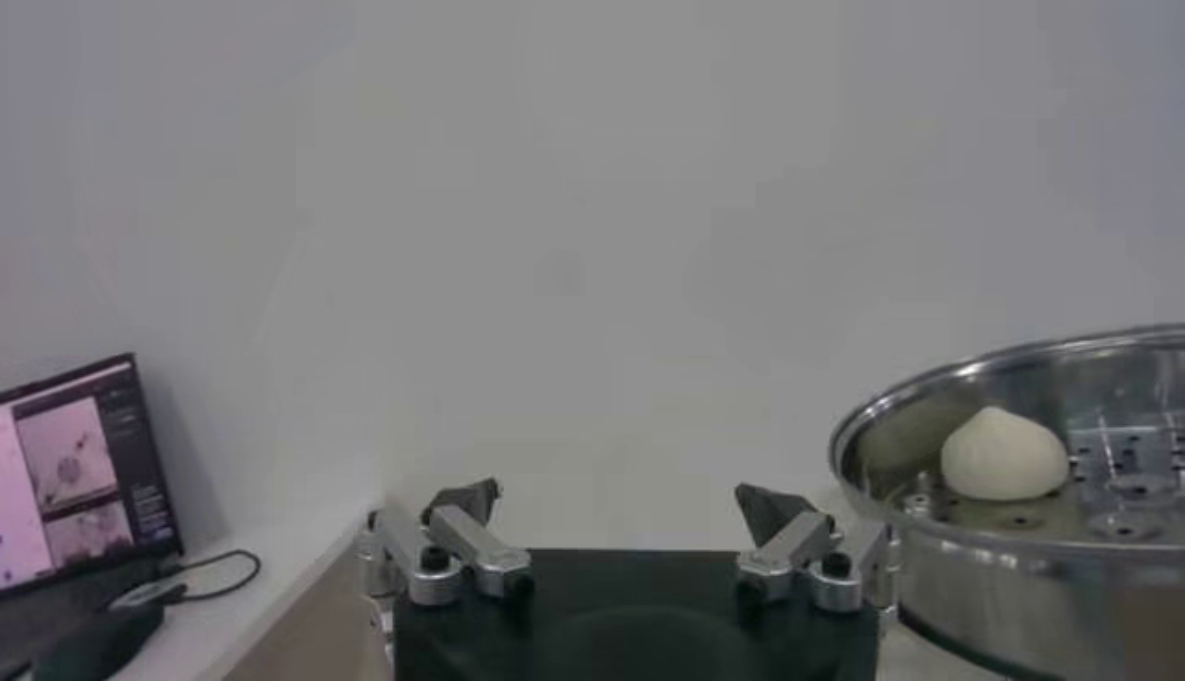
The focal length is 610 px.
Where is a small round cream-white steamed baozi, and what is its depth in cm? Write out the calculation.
Location: (1006, 465)
Endpoints: (1004, 411), (1004, 500)
Size in the image = 500 - 411 = 89 px
Physical size ≈ 6.1 cm
Distance = focal length * physical size / size in the image = 610 * 6.1 / 89 = 41.8 cm
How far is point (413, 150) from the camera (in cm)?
69.5
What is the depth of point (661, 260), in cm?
68.4
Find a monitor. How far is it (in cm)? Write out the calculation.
Location: (84, 495)
Endpoints: (45, 381), (90, 568)
Size in the image = sqrt((90 - 45)^2 + (568 - 381)^2) = 192 px
Physical size ≈ 23.6 cm
Distance = focal length * physical size / size in the image = 610 * 23.6 / 192 = 75.0 cm
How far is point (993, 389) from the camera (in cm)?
45.7
